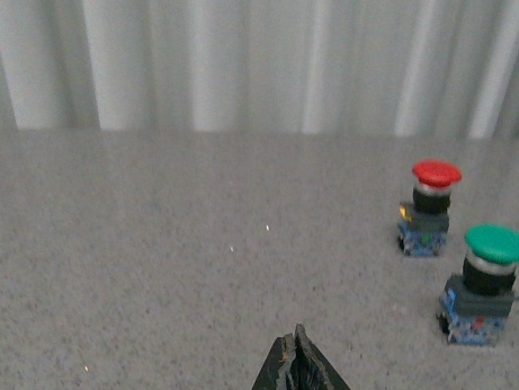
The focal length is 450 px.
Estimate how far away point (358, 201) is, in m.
0.483
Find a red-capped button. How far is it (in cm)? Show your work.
Position in the image: (438, 174)
Endpoints: (414, 174), (461, 174)
Apparent span = 461 - 414 = 47 px
Real span ~ 3.5 cm
Depth = focal length * real span / apparent span = 450 * 3.5 / 47 = 33.5 cm
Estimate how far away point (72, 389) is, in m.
0.263
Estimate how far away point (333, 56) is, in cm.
61.9
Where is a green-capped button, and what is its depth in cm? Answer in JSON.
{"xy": [500, 245], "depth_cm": 27.2}
